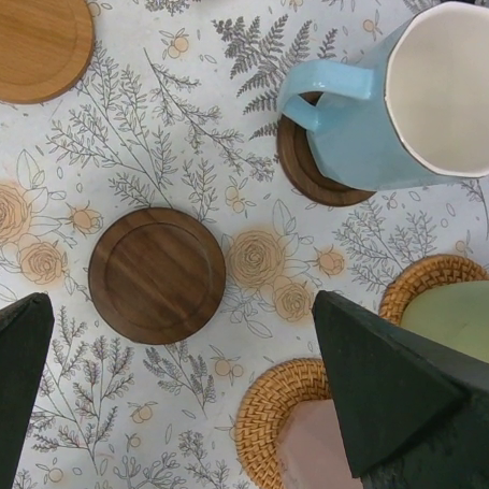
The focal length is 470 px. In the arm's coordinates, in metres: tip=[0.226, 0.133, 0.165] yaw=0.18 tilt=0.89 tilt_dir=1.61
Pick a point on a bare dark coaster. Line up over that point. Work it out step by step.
Bare dark coaster: at (158, 274)
Where the gripper would land: (146, 276)
Offset right in the image ≈ 0.008 m
Offset up in the image ≈ 0.002 m
Image right, in the arm's axes = (cos(yaw), sin(yaw)) = (cos(0.18), sin(0.18)) = (0.984, 0.179)
Image up, in the arm's axes = (-sin(yaw), cos(yaw)) = (-0.179, 0.984)
Move = offset right · image right + offset up · image up = 0.008 · (0.984, 0.179) + 0.002 · (-0.179, 0.984) = (0.008, 0.003) m
Target = tip + move = (0.226, 0.133) + (0.008, 0.003) = (0.234, 0.136) m
Length of the move = √(0.008² + 0.003²) = 0.009 m
Already lined up (within 0.02 m)? 0.009 < 0.02, so yes
